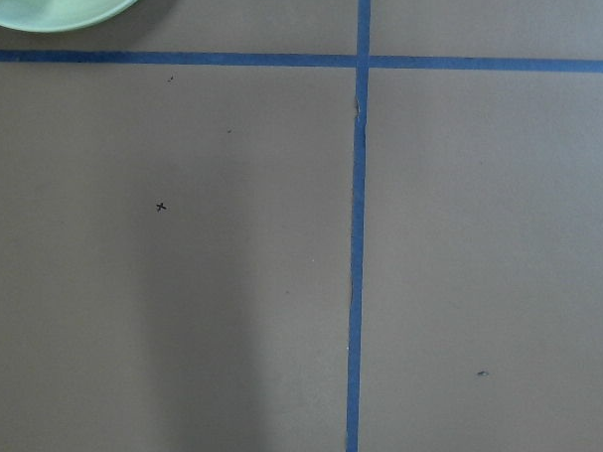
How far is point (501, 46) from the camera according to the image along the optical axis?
15.04 inches

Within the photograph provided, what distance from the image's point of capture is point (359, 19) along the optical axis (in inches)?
15.07

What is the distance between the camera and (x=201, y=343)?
1.296 ft

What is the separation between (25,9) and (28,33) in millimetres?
22

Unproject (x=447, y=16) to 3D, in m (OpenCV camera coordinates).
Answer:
(0.122, -0.175, 0.382)

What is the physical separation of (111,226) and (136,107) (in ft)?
0.335

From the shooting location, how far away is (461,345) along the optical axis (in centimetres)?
39.2

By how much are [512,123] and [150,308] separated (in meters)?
0.344

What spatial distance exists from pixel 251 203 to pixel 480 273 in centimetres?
20.4

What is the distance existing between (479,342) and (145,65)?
36.8 centimetres

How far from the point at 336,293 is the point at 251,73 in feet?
0.653

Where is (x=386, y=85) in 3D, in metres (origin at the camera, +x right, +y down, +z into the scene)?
(0.072, -0.117, 0.384)

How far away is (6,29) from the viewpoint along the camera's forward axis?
388 millimetres

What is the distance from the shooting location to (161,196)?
0.391 meters

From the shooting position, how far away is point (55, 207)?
392 millimetres

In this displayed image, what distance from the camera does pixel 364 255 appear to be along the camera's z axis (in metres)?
0.390

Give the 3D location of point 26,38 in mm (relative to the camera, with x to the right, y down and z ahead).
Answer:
(-231, -158, 387)

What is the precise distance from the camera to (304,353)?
394mm
